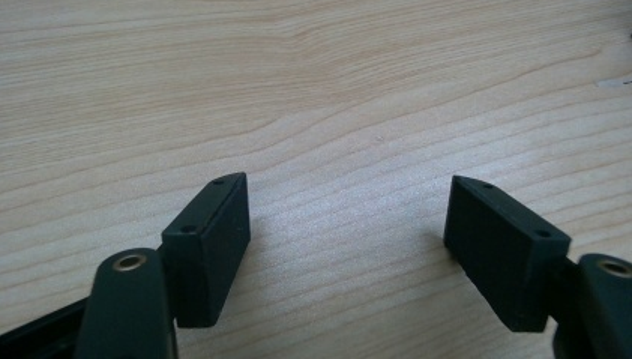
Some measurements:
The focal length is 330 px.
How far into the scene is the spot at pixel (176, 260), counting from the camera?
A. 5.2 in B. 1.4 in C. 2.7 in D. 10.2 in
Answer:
C. 2.7 in
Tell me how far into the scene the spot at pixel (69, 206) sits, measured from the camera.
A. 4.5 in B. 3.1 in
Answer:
A. 4.5 in
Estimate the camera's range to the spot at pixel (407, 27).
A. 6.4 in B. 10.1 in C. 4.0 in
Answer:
A. 6.4 in
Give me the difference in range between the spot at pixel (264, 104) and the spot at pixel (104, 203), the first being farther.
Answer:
0.9 in
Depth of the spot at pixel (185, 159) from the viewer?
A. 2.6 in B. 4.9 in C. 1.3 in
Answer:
B. 4.9 in
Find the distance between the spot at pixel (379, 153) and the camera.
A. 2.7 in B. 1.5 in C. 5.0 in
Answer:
C. 5.0 in
